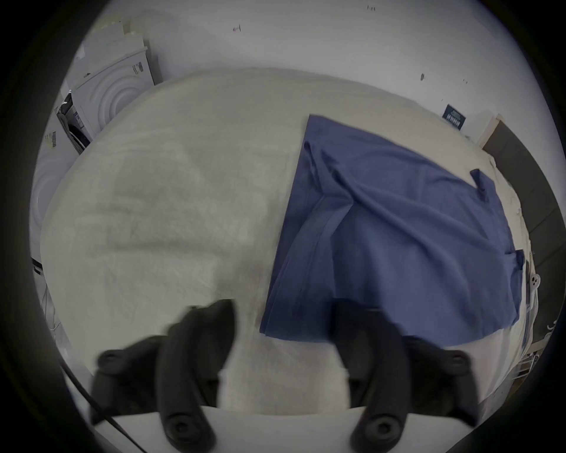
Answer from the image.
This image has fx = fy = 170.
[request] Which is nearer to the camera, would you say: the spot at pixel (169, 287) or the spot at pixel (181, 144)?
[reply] spot at pixel (169, 287)
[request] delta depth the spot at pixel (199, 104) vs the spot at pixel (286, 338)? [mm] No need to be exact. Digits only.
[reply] 187
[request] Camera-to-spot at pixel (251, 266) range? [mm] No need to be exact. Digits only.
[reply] 137
